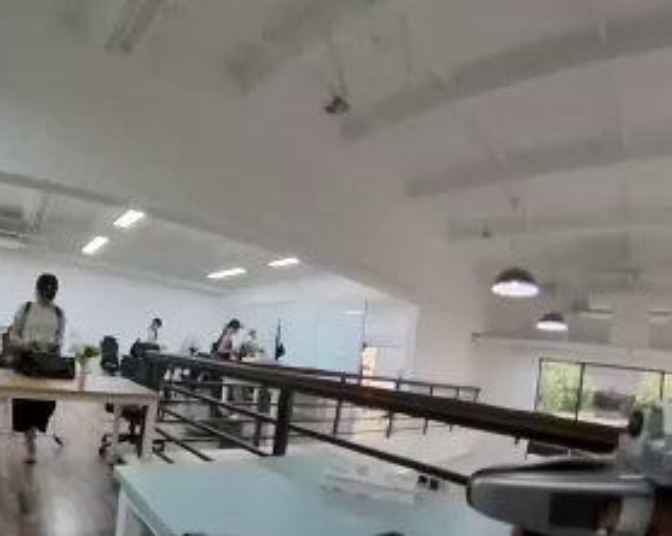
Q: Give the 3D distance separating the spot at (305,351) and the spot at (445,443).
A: 2.90 meters
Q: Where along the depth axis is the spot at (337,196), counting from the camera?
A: 4.31 meters
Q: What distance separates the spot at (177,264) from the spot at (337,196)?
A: 2.68 meters
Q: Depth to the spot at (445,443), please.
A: 5.97 meters
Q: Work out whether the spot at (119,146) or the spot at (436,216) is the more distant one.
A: the spot at (436,216)
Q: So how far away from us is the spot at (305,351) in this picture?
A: 5.43 meters
